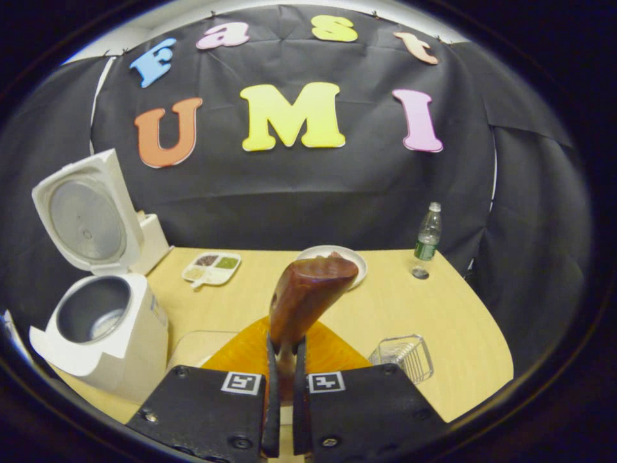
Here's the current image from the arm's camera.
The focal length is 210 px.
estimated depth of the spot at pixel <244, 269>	22.1 inches.
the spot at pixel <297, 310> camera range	3.3 inches.
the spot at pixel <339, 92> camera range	22.9 inches.
